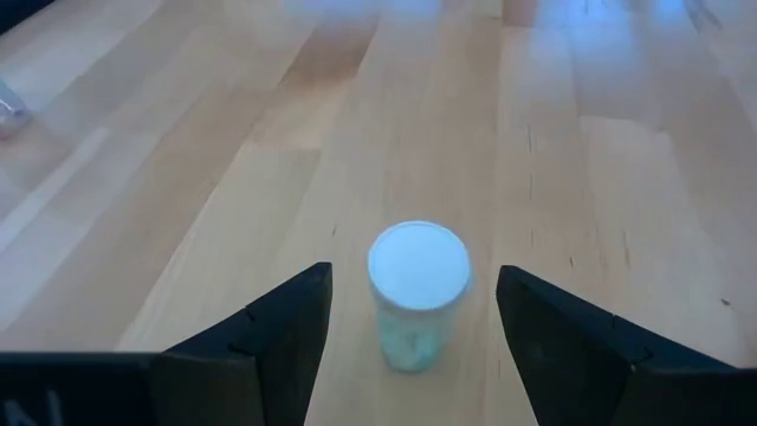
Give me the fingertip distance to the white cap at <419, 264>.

0.5 inches

